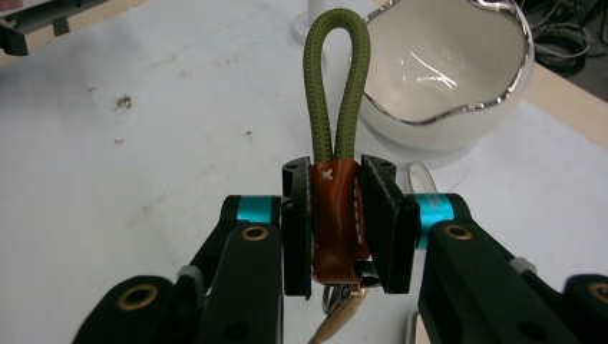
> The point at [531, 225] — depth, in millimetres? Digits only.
248
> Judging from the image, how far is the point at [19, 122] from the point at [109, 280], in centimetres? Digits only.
23.6
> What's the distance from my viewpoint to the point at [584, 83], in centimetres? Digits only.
113.6
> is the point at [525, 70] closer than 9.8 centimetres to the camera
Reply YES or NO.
NO
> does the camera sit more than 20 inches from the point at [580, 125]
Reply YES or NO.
NO
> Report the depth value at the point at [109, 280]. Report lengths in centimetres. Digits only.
24.8
